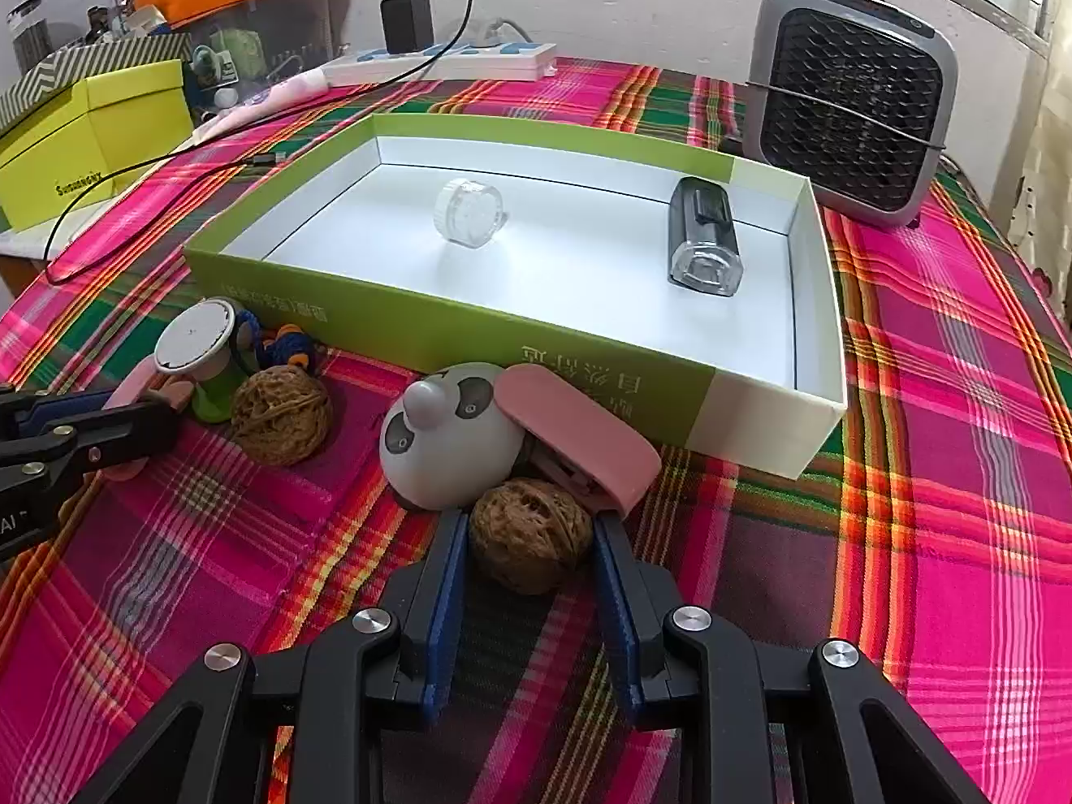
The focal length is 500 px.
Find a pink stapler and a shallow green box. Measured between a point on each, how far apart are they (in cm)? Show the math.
Pink stapler: at (585, 441), depth ≈ 12.1 cm
Shallow green box: at (446, 333), depth ≈ 14.4 cm
Offset in the image plane ≈ 4.8 cm
Depth offset = 14.4 - 12.1 = 2.3 cm
Distance = √(offset in the image plane² + depth offset²) = √(4.8² + 2.3²) = 5.3 cm
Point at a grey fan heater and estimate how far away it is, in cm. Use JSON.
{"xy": [853, 98], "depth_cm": 18.0}
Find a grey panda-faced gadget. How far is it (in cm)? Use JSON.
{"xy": [446, 434], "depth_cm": 12.5}
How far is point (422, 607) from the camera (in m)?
0.08
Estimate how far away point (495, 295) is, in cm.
18.8
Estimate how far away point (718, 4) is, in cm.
39.9
